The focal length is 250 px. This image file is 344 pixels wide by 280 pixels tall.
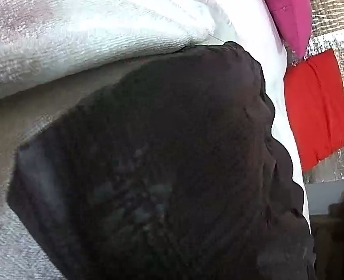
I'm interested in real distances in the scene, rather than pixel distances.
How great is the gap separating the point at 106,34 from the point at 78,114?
7.4 cm

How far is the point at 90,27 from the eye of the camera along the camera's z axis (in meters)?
0.125

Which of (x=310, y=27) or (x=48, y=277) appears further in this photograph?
(x=310, y=27)

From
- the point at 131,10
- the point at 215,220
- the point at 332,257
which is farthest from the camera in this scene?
the point at 332,257

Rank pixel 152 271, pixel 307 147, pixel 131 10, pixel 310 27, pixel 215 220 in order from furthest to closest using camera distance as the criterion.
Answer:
1. pixel 307 147
2. pixel 310 27
3. pixel 131 10
4. pixel 215 220
5. pixel 152 271

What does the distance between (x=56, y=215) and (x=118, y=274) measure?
2.8 cm

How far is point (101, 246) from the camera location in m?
0.071

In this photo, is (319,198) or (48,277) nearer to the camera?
(48,277)

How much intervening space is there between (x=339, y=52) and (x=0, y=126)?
1054mm

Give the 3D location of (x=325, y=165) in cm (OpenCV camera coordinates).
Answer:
(70.1, 8.6, 95.9)

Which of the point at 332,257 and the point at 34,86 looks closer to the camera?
the point at 34,86

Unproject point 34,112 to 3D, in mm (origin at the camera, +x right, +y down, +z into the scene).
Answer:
(-62, -15, 100)

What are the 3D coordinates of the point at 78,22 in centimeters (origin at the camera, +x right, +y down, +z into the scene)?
(-5.1, -6.8, 12.0)

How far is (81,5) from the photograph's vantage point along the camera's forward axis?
0.126 metres

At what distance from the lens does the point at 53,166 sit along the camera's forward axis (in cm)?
7.0

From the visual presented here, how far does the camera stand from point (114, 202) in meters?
0.077

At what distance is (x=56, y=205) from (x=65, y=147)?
19 millimetres

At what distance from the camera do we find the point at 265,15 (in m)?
0.476

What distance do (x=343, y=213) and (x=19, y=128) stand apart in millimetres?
1364

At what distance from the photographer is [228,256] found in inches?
3.50

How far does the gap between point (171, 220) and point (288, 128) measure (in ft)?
2.100

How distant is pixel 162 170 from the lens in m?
0.092

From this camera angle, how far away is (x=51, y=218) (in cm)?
6.7
